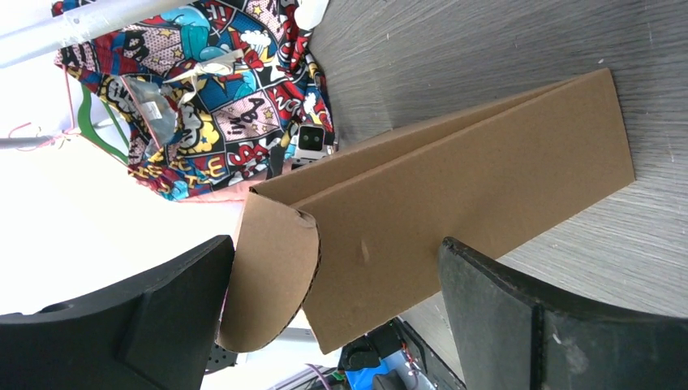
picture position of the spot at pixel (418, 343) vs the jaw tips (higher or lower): Lower.
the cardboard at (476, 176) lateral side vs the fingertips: Right.
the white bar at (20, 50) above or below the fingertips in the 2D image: Above.
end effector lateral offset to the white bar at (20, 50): 25.8 centimetres to the left.
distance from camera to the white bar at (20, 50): 28.5 centimetres.
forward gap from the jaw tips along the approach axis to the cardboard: 1.9 centimetres.
